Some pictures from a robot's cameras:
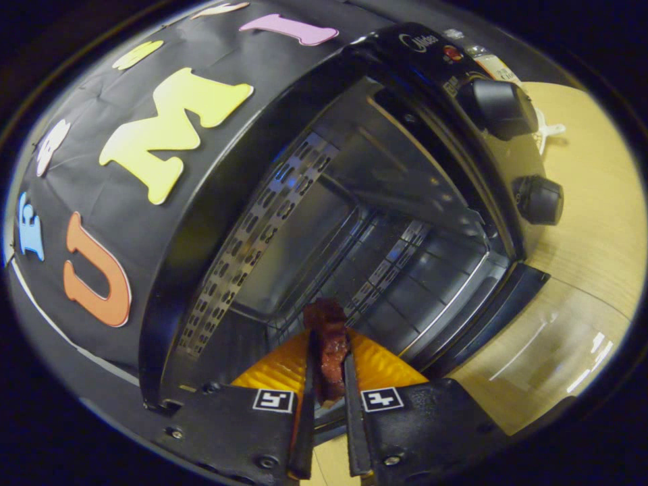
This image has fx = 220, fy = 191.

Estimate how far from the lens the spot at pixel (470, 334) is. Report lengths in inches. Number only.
4.2
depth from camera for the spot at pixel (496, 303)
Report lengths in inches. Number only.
4.1
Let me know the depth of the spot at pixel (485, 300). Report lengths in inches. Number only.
4.3
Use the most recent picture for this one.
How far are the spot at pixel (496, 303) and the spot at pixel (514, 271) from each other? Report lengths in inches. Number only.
1.1
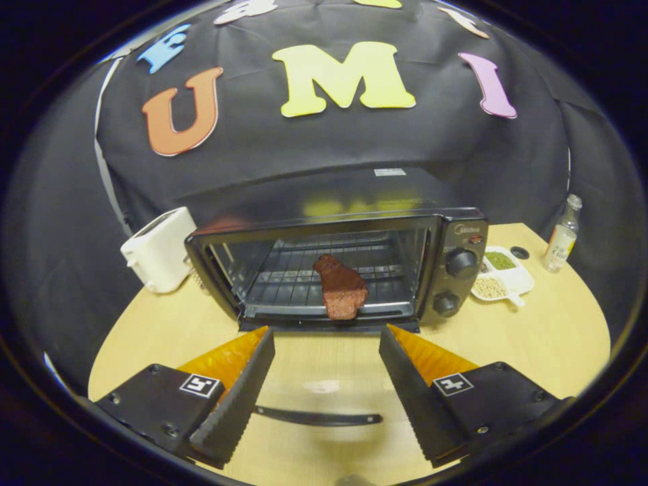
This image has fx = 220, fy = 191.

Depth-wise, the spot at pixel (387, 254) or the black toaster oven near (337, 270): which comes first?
black toaster oven near (337, 270)
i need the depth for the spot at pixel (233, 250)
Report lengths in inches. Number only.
11.6
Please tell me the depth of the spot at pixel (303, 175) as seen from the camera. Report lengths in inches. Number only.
21.4
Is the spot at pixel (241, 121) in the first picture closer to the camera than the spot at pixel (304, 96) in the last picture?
yes
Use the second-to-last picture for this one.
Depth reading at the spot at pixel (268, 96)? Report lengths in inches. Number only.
14.6
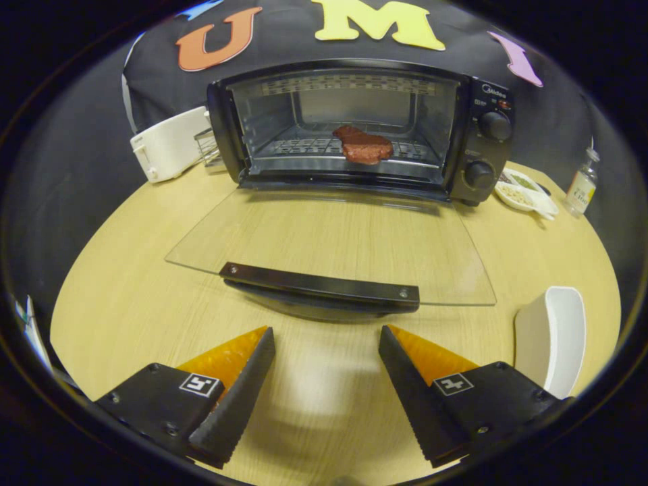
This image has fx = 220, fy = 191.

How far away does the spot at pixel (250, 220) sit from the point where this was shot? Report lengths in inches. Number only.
9.8
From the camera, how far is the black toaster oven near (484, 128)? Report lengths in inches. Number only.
5.7
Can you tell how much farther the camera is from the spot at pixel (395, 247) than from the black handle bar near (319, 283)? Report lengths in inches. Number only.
2.8
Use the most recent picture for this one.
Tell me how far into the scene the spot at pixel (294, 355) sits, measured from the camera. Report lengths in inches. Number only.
5.1
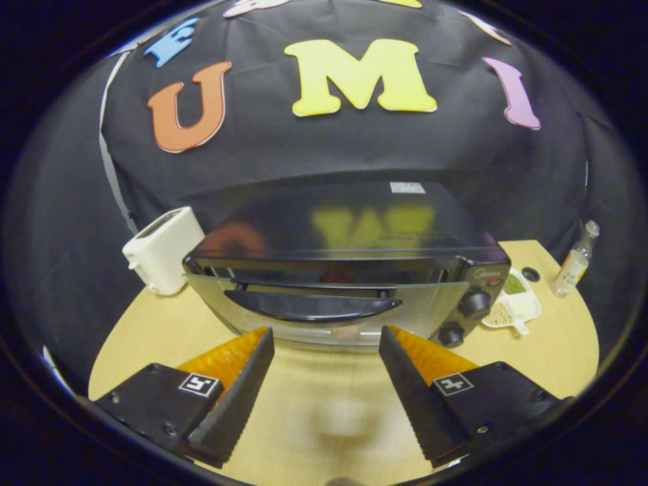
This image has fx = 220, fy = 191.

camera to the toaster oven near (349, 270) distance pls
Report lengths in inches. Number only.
6.7
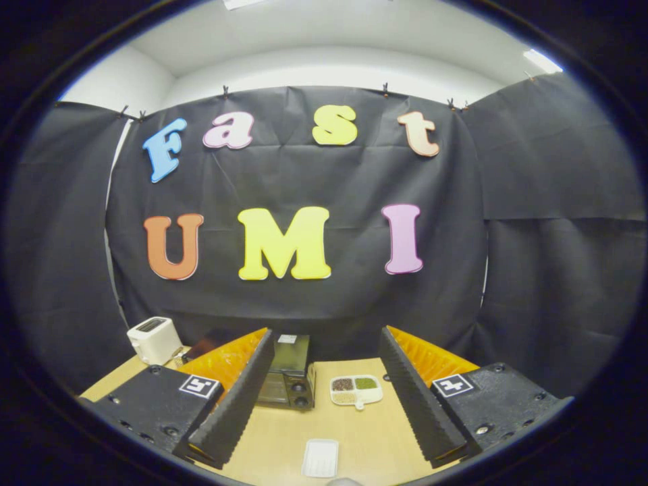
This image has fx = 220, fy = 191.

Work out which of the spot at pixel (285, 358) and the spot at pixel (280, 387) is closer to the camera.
spot at pixel (280, 387)
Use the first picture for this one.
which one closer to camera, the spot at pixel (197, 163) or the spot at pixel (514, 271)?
spot at pixel (514, 271)
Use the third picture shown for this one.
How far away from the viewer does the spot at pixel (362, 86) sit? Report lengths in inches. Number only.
8.2
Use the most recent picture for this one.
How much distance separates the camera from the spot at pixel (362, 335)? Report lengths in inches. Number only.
31.3
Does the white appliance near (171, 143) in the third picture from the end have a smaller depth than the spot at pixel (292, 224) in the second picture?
no
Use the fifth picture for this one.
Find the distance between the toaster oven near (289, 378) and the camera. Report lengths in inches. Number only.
15.6
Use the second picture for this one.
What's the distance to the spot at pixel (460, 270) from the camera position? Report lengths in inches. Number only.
7.3
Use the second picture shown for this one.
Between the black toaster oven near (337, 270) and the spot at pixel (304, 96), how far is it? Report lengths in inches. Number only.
19.9
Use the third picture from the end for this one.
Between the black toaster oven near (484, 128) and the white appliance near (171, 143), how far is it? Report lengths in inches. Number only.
21.8
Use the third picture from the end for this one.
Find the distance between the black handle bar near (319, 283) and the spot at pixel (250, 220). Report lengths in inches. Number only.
6.1
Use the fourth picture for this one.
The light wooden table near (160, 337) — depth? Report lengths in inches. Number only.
11.6
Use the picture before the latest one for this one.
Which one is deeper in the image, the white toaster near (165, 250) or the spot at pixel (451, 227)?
white toaster near (165, 250)
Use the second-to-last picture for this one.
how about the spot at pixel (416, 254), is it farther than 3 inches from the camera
yes
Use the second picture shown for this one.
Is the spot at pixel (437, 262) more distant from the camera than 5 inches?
yes
